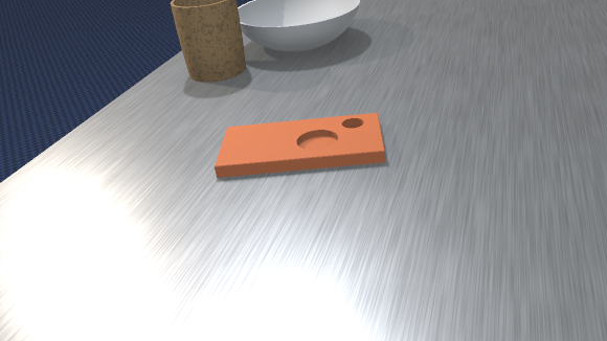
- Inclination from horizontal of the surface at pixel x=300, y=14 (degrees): 46°
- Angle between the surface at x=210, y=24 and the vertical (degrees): 1°
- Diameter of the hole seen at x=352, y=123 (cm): 1.7 cm
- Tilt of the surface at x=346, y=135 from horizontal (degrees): 0°
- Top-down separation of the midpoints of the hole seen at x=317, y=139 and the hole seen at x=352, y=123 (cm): 3.5 cm
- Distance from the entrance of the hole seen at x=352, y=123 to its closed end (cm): 0.7 cm
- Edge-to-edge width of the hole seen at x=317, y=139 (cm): 3.2 cm
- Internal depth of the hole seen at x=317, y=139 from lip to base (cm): 0.5 cm
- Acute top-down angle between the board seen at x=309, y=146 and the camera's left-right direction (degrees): 2°
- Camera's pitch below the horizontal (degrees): 31°
